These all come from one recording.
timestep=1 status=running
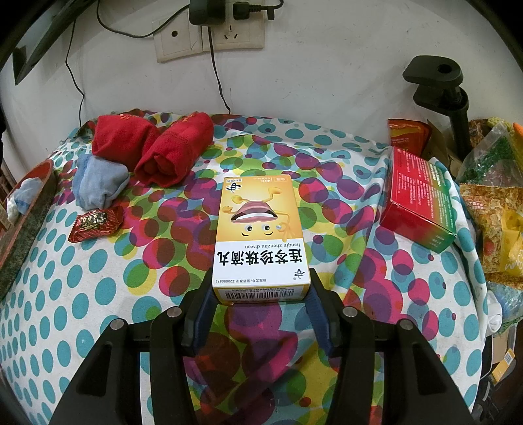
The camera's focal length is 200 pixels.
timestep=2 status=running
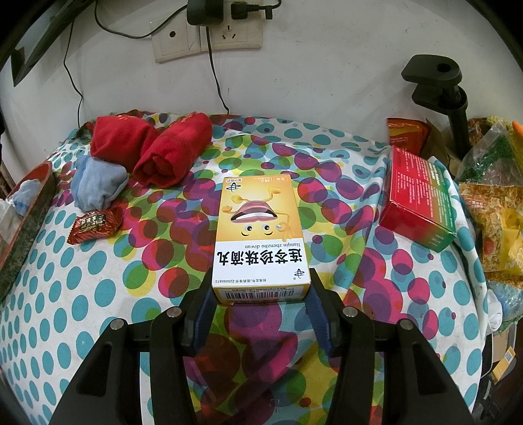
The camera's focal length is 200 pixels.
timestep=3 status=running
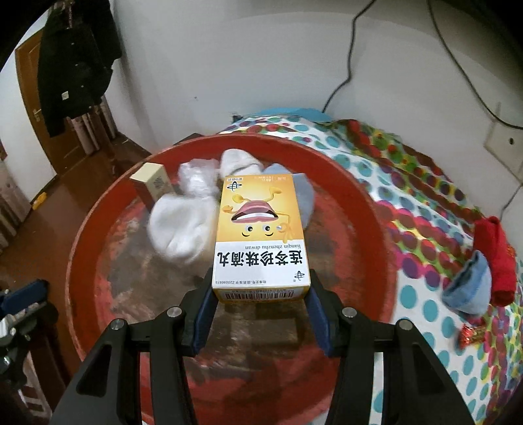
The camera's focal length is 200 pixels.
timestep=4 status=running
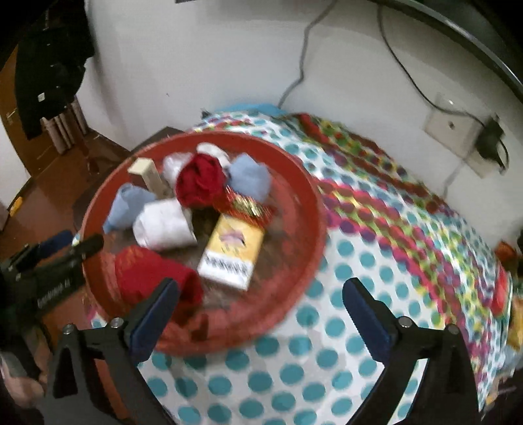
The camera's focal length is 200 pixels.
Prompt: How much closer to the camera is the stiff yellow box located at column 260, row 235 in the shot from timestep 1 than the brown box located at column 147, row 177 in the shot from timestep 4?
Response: 11.7 centimeters.

